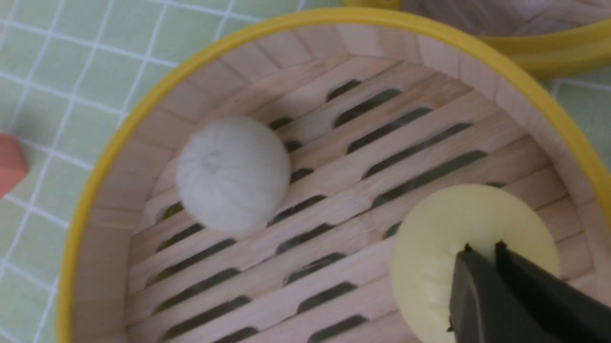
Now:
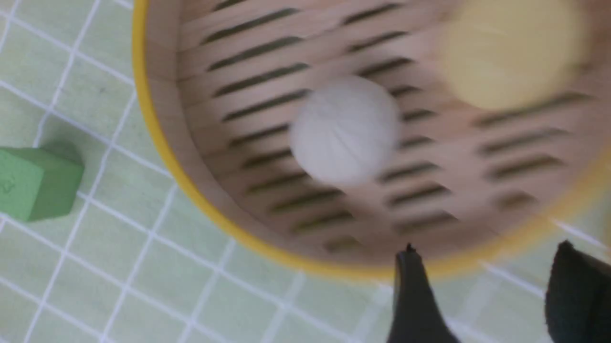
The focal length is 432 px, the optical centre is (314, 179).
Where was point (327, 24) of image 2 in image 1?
[267, 251]
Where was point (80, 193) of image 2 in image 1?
out of view
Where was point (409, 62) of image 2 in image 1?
[356, 284]
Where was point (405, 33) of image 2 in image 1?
[346, 253]
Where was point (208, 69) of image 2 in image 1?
[161, 304]
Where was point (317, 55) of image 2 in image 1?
[262, 283]
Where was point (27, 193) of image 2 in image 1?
out of view
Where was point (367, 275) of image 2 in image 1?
out of view
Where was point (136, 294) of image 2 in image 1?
out of view
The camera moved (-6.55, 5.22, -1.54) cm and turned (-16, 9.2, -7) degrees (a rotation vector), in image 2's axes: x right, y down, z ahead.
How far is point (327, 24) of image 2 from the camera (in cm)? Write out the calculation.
Match in image 1: (267, 251)
Lens distortion: small
With the camera's turn undone = (267, 251) rotated by (16, -9.2, 7) degrees = (194, 119)
Parallax in x = 194 - 327 = -133 px
Pixels from centre = 194 - 314 = -120 px
Depth = (focal length * move right - pixels from centre * move ahead) / parallax = (432 * (-6.55) - (-120) * (-1.54)) / (-133) = (-2829.6 - 184.8) / (-133) = -3014.4 / (-133) = 22.7 cm
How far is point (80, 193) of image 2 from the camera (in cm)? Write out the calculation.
Match in image 1: out of view, so can't triangulate
Depth ≈ 30.9 cm
